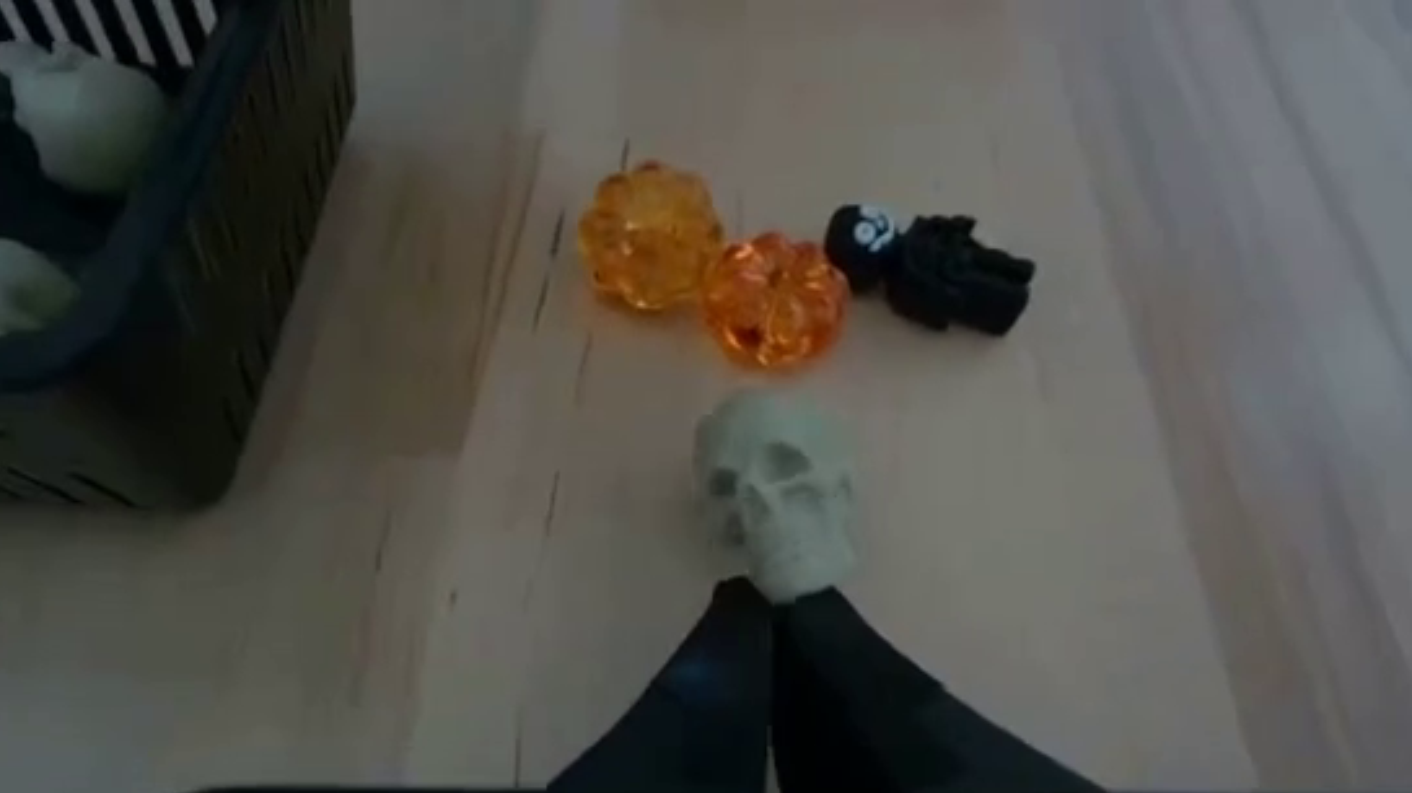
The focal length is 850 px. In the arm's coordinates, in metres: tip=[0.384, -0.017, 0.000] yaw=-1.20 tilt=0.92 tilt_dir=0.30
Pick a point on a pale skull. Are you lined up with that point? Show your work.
Pale skull: at (770, 454)
Spot straight below the gripper: (761, 614)
Offset right in the picture ≈ -0.001 m
Offset up in the picture ≈ 0.014 m
Picture right, in the arm's axes = (cos(yaw), sin(yaw)) = (cos(-1.20), sin(-1.20)) = (0.362, -0.932)
Picture up, in the arm's axes = (-sin(yaw), cos(yaw)) = (0.932, 0.362)
Move = offset right × picture right + offset up × picture up = -0.001 × (0.362, -0.932) + 0.014 × (0.932, 0.362) = (0.013, 0.006) m
Goal = tip + move = (0.384, -0.017) + (0.013, 0.006) = (0.397, -0.011) m
Distance to move = √(0.013² + 0.006²) = 0.014 m
Lined up (within 0.02 m)? 0.014 < 0.02, so yes
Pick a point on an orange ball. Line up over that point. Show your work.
Orange ball: at (778, 288)
Spot straight below the gripper: (761, 614)
Offset right in the picture ≈ 0.005 m
Offset up in the picture ≈ 0.054 m
Picture right, in the arm's axes = (cos(yaw), sin(yaw)) = (cos(-1.20), sin(-1.20)) = (0.362, -0.932)
Picture up, in the arm's axes = (-sin(yaw), cos(yaw)) = (0.932, 0.362)
Move = offset right × picture right + offset up × picture up = 0.005 × (0.362, -0.932) + 0.054 × (0.932, 0.362) = (0.052, 0.015) m
Goal = tip + move = (0.384, -0.017) + (0.052, 0.015) = (0.436, -0.002) m
Distance to move = √(0.052² + 0.015²) = 0.054 m
Already lined up (within 0.02 m)? 0.054 ≥ 0.02, so no
